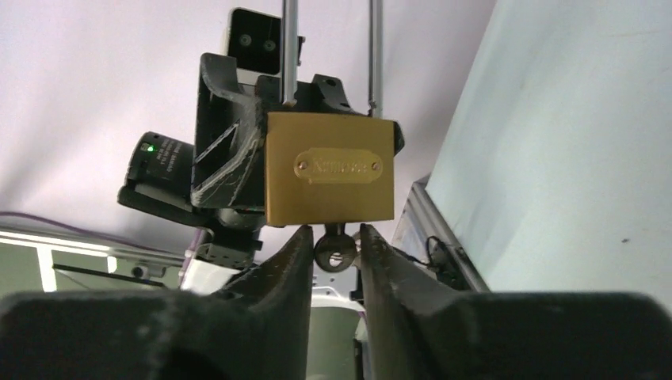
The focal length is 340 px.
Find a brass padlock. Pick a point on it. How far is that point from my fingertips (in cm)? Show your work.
Where the fingertips would meet: at (337, 230), depth ≈ 14.9 cm
Brass padlock: at (330, 150), depth ≈ 13.6 cm
Ahead = object depth - fingertip depth = 13.6 - 14.9 = -1.3 cm
Right of the fingertips ≈ -0.3 cm
Down from the fingertips ≈ -3.4 cm
Distance = sqrt(ahead^2 + right^2 + down^2) = sqrt((-1.3)^2 + (-0.3)^2 + (-3.4)^2) = 3.7 cm
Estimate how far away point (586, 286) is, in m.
0.30
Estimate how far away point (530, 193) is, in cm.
39.0
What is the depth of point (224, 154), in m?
0.18
